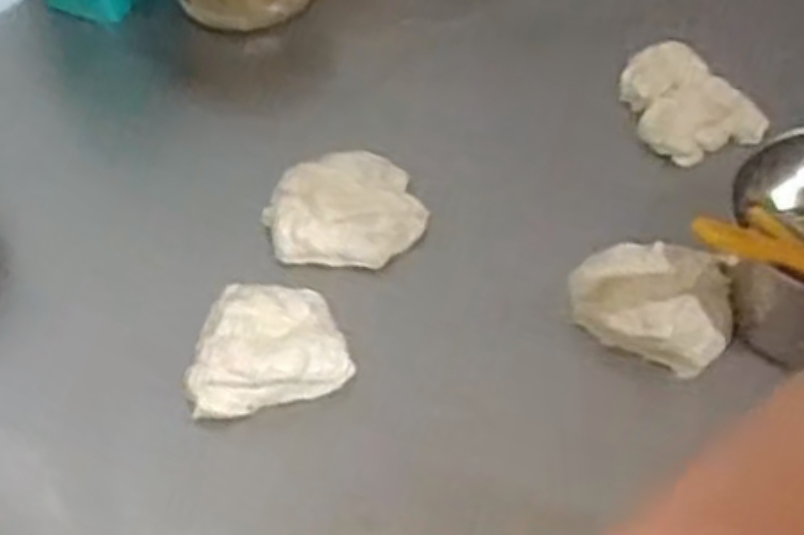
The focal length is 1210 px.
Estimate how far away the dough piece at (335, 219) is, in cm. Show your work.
Endpoints: (263, 213), (429, 213)
Real size ~ 10.6 cm
Apparent size = 429 - 263 = 166 px
Depth = focal length * real size / apparent size = 1210 * 10.6 / 166 = 77.3 cm
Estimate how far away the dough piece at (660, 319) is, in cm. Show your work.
Endpoints: (569, 309), (732, 309)
Real size ~ 9.5 cm
Apparent size = 732 - 569 = 163 px
Depth = focal length * real size / apparent size = 1210 * 9.5 / 163 = 70.5 cm
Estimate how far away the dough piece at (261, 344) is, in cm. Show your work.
Endpoints: (186, 370), (355, 370)
Real size ~ 9.9 cm
Apparent size = 355 - 186 = 169 px
Depth = focal length * real size / apparent size = 1210 * 9.9 / 169 = 70.9 cm
